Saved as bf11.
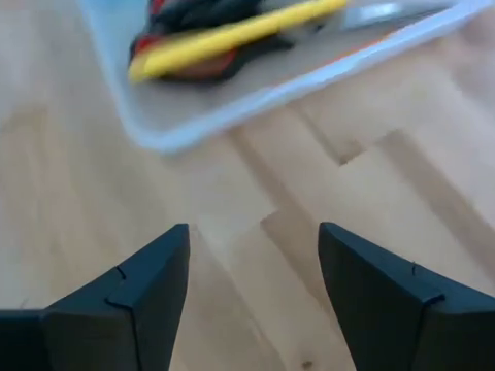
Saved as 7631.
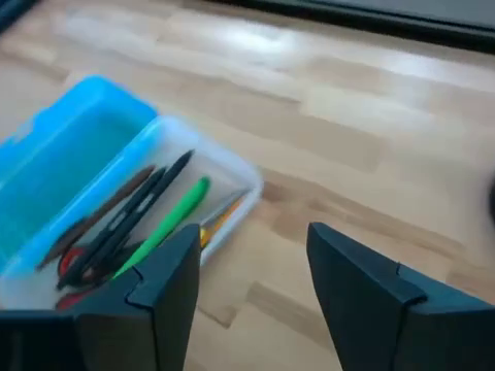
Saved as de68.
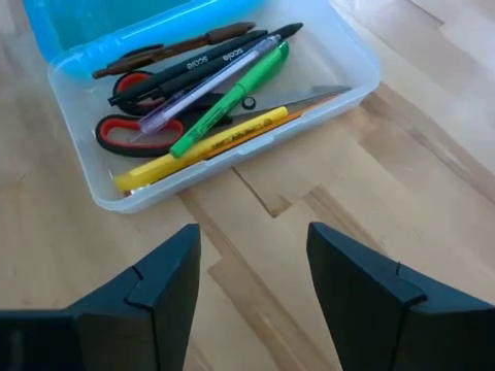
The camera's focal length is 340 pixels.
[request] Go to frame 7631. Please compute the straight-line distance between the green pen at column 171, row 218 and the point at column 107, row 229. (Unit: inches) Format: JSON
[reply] {"value_in": 2.3}
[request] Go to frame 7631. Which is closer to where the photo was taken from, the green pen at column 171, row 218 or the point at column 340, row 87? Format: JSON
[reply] {"value": "green pen at column 171, row 218"}
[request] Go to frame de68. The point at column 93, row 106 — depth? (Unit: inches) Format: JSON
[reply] {"value_in": 10.5}
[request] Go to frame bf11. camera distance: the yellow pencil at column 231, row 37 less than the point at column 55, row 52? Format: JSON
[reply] {"value": true}
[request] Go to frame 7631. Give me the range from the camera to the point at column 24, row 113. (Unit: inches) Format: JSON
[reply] {"value_in": 16.8}
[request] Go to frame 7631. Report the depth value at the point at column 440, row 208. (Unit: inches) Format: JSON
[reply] {"value_in": 11.2}
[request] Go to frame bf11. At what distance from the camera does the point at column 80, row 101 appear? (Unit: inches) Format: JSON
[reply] {"value_in": 8.4}
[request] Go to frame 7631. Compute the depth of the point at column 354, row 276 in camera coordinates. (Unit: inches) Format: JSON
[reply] {"value_in": 3.1}
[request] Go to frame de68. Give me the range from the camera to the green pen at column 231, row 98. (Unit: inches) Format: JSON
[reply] {"value_in": 9.8}
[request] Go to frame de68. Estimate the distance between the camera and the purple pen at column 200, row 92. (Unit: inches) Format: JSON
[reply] {"value_in": 9.9}
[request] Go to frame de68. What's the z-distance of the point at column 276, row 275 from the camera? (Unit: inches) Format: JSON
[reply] {"value_in": 8.6}
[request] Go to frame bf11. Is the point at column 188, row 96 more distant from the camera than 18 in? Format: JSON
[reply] {"value": false}
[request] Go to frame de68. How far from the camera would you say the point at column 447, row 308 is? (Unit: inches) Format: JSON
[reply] {"value_in": 2.4}
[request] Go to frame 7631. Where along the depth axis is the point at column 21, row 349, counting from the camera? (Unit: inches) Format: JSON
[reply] {"value_in": 1.3}
